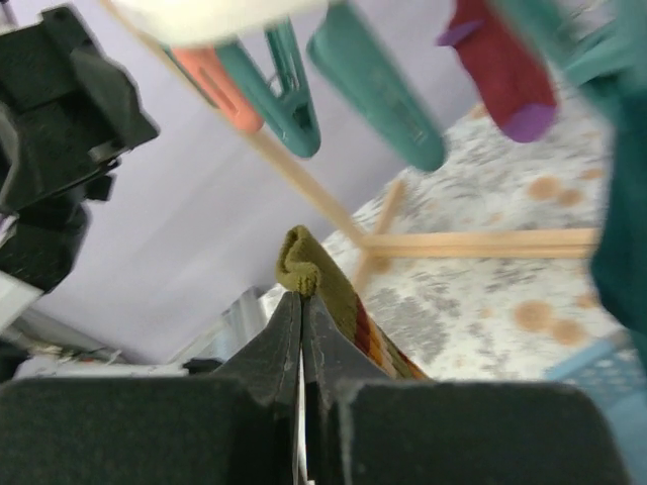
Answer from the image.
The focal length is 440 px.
Prompt: Depth estimate for the spot at (x=594, y=393), please. Report lengths in millimeters.
Response: 370

Prompt: The spot at (x=282, y=326) is how far from the camera (millimeters)?
Response: 106

Prompt: distance camera the spot at (x=24, y=29)
Report lengths in millimeters.
Response: 267

Prompt: Looking at this photo, would you say the spot at (x=623, y=407) is nearer to the camera than the spot at (x=399, y=306)?
Response: yes

Prompt: How far away does the spot at (x=372, y=256) sit from the point where this was shot (millimeters)?
Response: 701

